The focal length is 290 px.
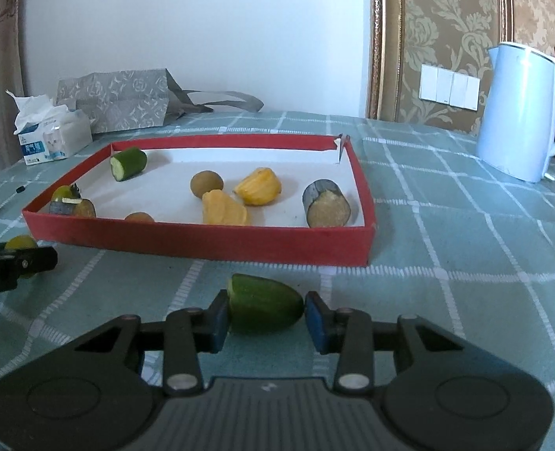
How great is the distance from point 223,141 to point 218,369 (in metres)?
0.280

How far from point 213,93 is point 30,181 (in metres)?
0.410

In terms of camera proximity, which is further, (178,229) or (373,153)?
(373,153)

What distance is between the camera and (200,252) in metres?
0.204

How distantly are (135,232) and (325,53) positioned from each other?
27.44 inches

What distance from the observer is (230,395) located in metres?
0.052

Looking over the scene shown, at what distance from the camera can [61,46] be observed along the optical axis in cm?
67.6

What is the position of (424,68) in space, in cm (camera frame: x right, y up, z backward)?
(35.7, 37.9, -56.9)

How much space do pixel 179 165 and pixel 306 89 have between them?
52.0 centimetres

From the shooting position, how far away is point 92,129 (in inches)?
19.37

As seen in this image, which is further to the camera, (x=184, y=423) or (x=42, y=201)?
(x=42, y=201)

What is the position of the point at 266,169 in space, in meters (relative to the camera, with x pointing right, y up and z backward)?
(-0.010, 0.052, -0.267)

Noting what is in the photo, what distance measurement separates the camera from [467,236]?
234 millimetres

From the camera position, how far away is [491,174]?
37.1cm

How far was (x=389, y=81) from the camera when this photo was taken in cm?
60.0

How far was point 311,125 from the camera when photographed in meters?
0.519

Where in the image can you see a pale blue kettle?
(524,110)

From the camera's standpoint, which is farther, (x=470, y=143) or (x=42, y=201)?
(x=470, y=143)
